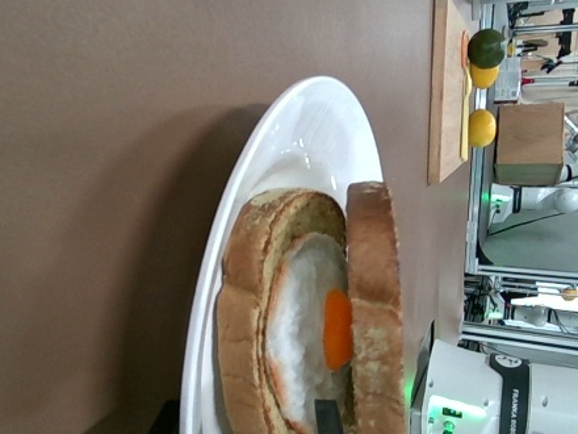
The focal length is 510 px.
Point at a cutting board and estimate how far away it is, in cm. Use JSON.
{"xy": [451, 25], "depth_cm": 69.1}
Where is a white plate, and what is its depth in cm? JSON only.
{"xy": [313, 141], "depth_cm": 24.2}
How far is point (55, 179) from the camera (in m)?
0.129
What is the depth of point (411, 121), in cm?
56.3
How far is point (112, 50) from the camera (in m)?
0.143
